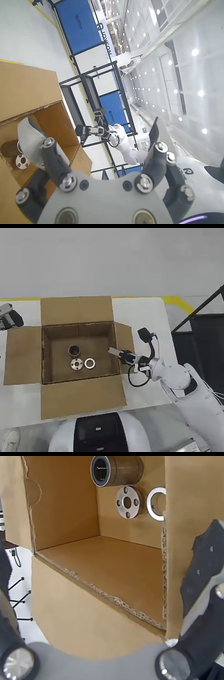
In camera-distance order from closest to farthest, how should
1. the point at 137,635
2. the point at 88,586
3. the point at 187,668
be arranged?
the point at 187,668 < the point at 137,635 < the point at 88,586

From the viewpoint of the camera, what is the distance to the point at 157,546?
13.57 inches

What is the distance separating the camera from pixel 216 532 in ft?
0.30

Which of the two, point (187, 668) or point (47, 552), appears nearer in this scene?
point (187, 668)

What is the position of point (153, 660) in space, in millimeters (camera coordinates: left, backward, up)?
(-11, -64, -26)

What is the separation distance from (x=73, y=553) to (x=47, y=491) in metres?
0.13

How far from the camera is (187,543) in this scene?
139 millimetres

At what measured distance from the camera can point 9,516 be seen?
412 millimetres

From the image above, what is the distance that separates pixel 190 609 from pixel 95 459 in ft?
0.90

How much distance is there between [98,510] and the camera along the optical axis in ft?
1.47

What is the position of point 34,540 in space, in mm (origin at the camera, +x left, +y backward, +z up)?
(149, -378, 49)

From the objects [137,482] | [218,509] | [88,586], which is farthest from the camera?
[137,482]

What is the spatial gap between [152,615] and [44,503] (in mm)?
298

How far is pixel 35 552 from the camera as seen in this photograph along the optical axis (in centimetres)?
38.2

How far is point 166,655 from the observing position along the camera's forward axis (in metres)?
0.06

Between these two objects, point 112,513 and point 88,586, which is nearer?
point 88,586

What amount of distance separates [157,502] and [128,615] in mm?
190

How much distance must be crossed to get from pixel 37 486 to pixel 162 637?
1.079ft

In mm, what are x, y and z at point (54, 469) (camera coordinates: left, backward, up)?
(116, -363, 188)

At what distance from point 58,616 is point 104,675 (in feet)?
0.85

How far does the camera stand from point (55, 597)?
0.31m

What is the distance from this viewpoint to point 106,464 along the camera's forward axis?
27.7 centimetres

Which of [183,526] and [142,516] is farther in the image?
[142,516]
